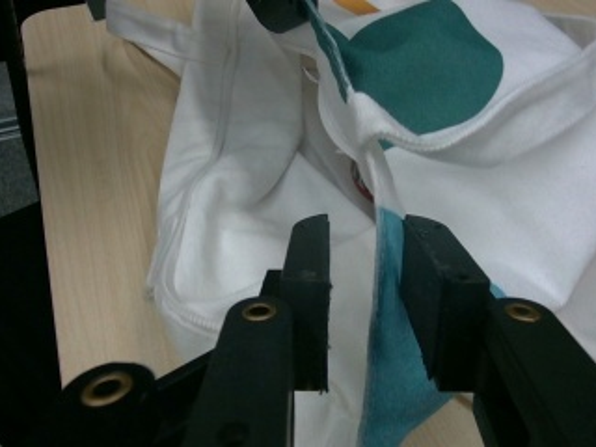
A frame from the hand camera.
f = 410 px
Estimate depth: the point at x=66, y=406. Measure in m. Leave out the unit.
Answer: 0.057
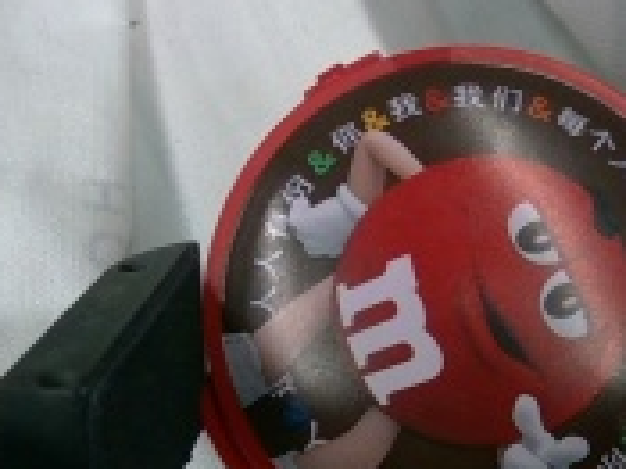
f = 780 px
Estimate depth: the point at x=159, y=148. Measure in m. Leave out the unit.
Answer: 0.172
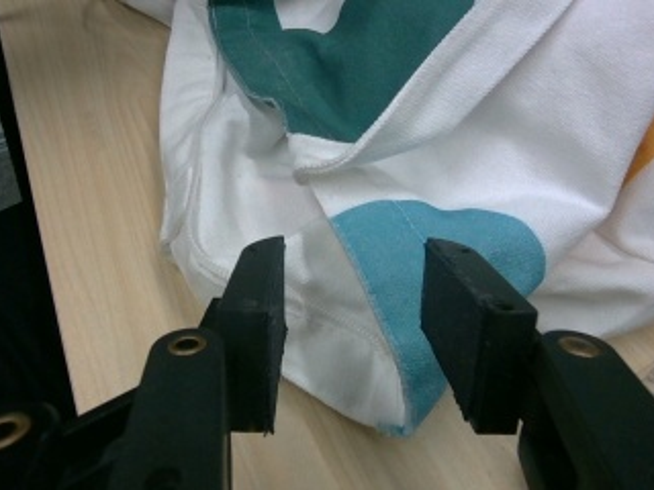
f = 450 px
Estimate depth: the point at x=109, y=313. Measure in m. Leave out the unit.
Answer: 0.188
